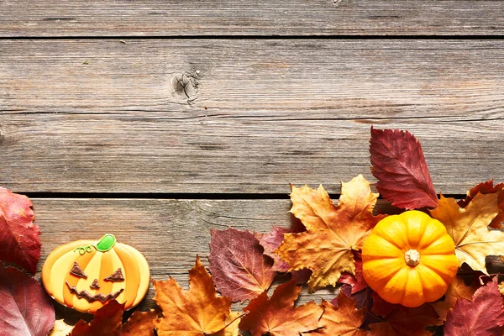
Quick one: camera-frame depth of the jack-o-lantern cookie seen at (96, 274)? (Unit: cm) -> 63.2 cm
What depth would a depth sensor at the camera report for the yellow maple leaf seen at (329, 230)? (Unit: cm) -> 62.8 cm
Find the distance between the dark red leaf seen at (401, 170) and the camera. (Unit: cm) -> 62.0 cm
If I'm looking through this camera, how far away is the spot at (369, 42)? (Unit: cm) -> 66.1 cm
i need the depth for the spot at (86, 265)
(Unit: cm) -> 63.2 cm
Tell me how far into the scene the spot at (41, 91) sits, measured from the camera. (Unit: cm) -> 65.3 cm
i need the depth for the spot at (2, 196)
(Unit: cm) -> 63.6 cm
